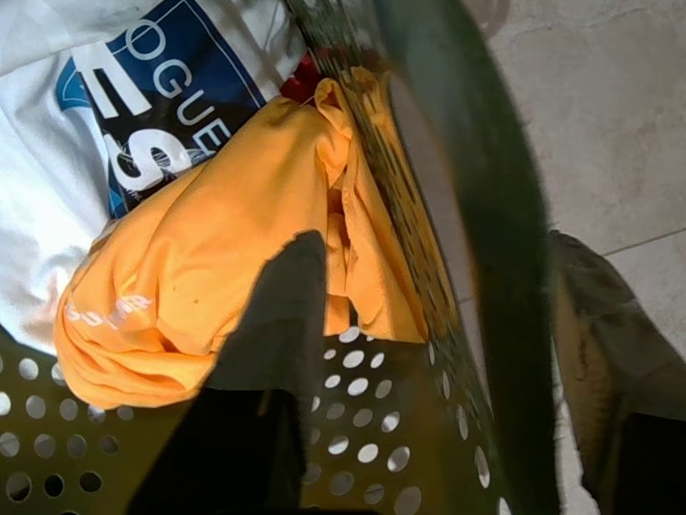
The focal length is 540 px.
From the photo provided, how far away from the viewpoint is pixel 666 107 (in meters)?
0.437

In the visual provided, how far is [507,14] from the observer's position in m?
0.399

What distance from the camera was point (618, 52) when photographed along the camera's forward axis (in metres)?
0.417

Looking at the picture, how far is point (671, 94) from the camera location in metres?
0.434

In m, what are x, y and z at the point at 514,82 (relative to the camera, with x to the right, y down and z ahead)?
(0.138, -0.139, 0.420)

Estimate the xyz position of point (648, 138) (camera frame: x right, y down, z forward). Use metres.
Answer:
(0.267, -0.103, 0.448)

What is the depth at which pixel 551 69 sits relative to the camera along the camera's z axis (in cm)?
41.7

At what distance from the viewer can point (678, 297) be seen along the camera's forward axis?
1.683 feet

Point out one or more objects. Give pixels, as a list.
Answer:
- orange garment (203,243)
- white printed shirt (3,153)

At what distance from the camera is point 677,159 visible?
0.458 m

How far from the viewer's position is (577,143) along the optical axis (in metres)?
0.443
